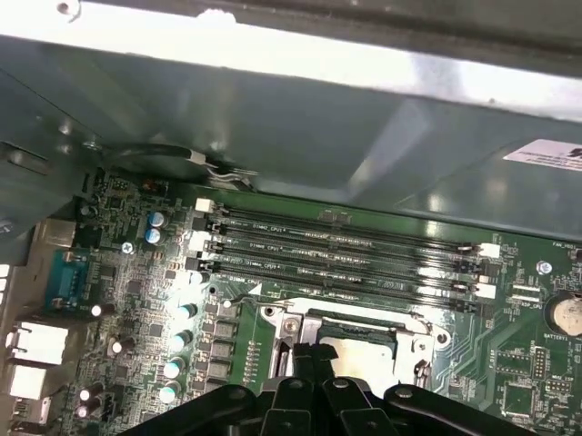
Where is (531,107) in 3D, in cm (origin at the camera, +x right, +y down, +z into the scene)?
(3.6, -1.7, 5.2)

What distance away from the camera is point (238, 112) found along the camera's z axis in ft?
0.356

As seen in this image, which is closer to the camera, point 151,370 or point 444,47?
point 444,47

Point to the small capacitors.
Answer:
[172,368]

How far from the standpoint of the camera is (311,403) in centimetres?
9.9

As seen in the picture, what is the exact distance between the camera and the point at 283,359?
187 mm

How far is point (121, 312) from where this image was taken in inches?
7.67

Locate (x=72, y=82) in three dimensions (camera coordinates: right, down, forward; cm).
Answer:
(-6.0, -3.9, 9.8)

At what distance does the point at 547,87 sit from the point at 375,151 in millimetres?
67

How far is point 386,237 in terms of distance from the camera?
0.198 m

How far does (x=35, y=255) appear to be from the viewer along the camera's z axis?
0.172 meters

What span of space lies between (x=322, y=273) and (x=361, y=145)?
0.310 feet

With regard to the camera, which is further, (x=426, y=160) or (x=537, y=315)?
(x=537, y=315)

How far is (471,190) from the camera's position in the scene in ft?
0.439

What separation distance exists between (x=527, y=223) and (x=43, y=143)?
0.713 feet

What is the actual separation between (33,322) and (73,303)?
2.7 cm

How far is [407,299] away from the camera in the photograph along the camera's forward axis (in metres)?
0.195
